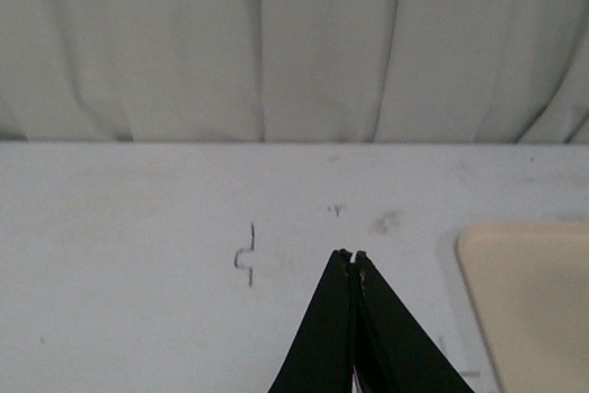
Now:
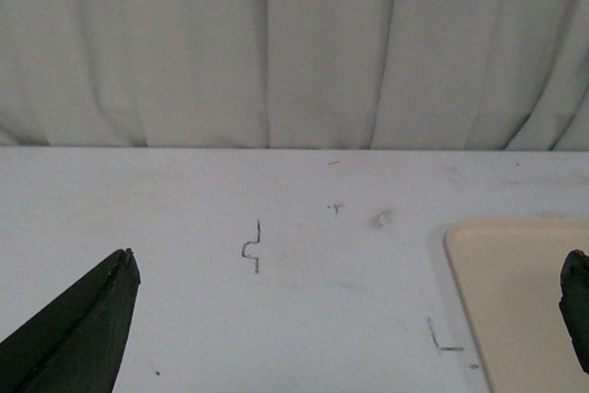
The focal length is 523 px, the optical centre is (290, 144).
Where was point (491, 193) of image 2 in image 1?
[505, 193]
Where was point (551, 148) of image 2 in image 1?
[569, 140]
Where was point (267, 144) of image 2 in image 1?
[261, 138]
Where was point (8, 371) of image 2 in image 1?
on the gripper
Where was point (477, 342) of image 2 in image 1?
[495, 366]
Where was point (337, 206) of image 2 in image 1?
[338, 208]
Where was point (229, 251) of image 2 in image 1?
[220, 260]
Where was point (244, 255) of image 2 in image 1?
[237, 264]
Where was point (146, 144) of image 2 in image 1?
[132, 138]
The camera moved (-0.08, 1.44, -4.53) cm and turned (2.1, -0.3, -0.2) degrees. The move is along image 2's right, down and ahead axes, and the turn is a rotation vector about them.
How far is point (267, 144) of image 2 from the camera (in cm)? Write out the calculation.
Same point in image 1: (261, 138)
Lens distortion: small
Without the rotation = (261, 138) rotated by (-2.1, 0.3, 0.2) degrees = (264, 157)
Parallax in y = 157 − 144 = 13 px
Pixels from centre = 157 − 144 = 13 px
Depth = (focal length × move down − pixels from centre × move ahead) / parallax = (523 × 1.44 − 13 × (-4.53)) / 13 = (753.12 − (-58.89)) / 13 = 812.01 / 13 = 62.5 cm
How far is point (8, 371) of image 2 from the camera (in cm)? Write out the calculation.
Same point in image 1: it moves with the camera, so can't triangulate
Depth by eye ≈ 6.8 cm
